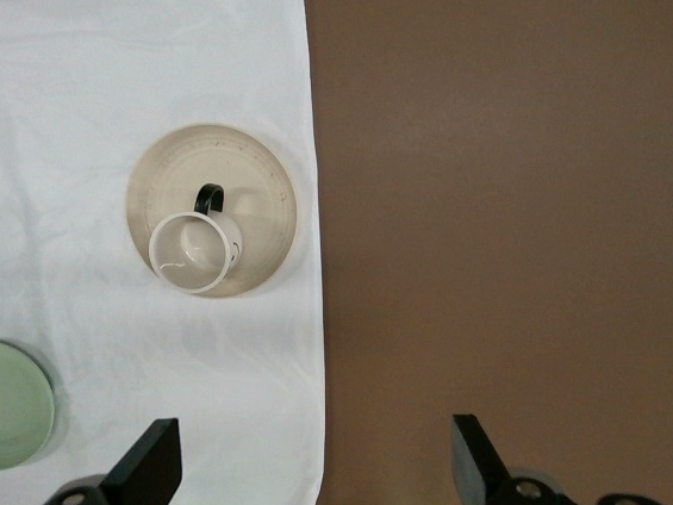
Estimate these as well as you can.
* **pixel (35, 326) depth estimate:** 26.1 inches
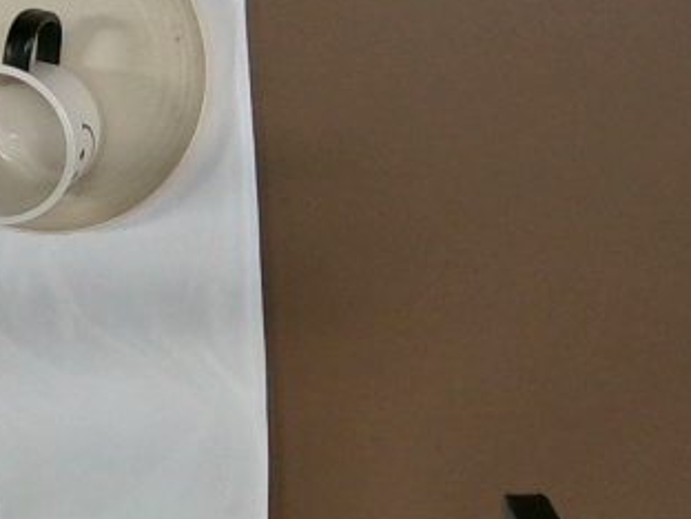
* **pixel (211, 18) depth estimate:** 22.2 inches
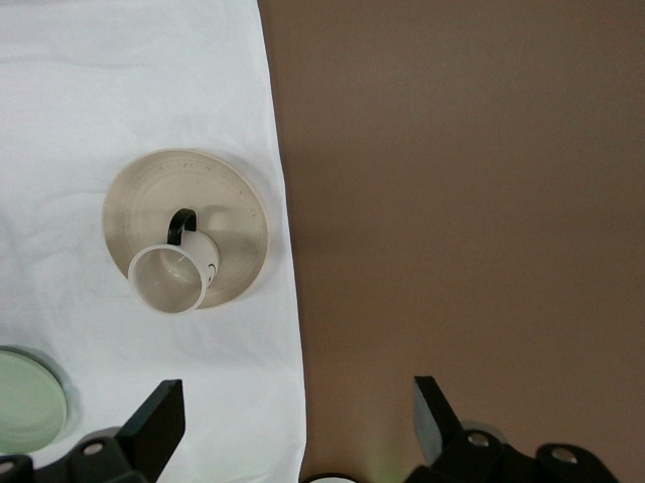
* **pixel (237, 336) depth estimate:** 23.6 inches
